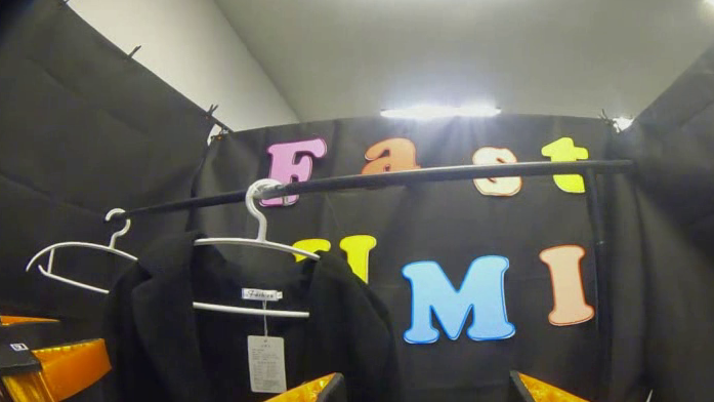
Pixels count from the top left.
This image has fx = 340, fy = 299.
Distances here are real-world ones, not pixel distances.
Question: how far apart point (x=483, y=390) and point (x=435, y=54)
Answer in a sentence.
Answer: Measured point to point, point (x=483, y=390) and point (x=435, y=54) are 258.6 cm apart.

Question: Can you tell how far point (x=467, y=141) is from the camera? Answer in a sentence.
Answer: The estimated depth of point (x=467, y=141) from the camera is 119.7 cm.

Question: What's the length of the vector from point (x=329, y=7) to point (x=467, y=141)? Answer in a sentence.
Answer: From point (x=329, y=7) to point (x=467, y=141) it is 172.7 cm.

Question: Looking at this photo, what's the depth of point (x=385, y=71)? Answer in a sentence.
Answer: Point (x=385, y=71) appears at a camera distance of 265.3 cm.

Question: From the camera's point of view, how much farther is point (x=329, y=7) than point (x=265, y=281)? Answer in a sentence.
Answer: The camera's distance to point (x=329, y=7) is greater than its distance to point (x=265, y=281) by 159.5 cm.

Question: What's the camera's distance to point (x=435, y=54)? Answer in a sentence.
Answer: The camera is separated from point (x=435, y=54) by 238.6 cm.

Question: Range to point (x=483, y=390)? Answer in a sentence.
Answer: By my estimate, point (x=483, y=390) is 72.9 cm from the camera.

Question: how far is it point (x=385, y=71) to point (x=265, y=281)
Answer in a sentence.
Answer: As the crow flies, point (x=385, y=71) to point (x=265, y=281) is 264.8 cm.

